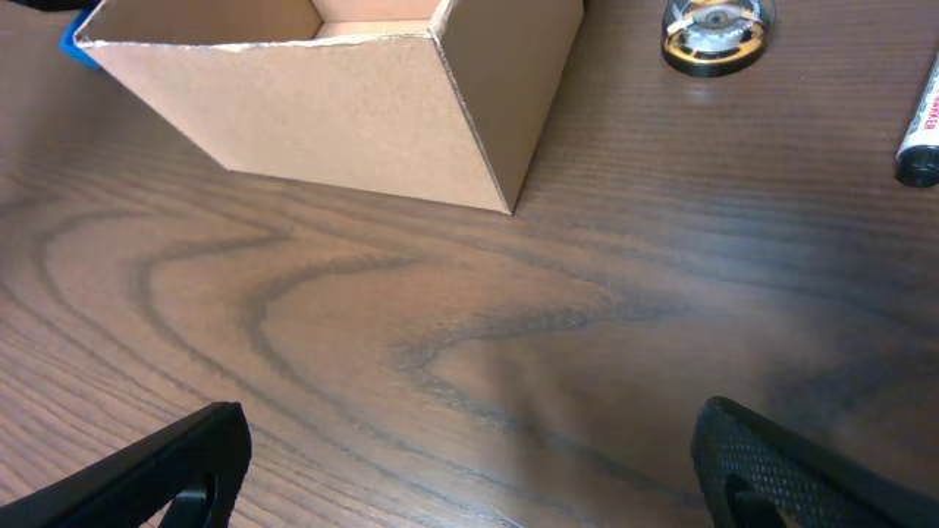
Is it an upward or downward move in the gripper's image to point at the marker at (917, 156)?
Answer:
up
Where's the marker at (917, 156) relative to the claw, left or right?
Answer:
right
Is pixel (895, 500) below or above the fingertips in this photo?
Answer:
below
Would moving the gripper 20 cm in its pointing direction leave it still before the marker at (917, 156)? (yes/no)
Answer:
no
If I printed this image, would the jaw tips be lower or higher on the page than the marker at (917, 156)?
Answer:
lower
